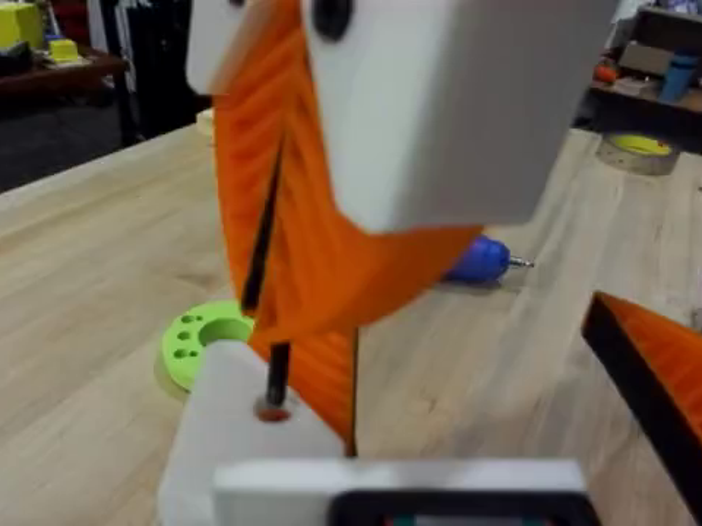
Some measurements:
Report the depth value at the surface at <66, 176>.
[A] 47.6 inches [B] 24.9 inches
B
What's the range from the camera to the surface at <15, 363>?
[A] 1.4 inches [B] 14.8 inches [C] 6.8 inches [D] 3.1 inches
B
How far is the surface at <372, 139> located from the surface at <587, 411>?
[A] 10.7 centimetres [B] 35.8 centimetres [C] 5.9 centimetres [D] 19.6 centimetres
B
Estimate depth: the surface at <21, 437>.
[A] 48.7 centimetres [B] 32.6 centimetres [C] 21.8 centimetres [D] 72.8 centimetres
B
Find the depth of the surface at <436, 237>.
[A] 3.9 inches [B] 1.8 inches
A
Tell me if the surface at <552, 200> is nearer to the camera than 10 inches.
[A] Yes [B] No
B
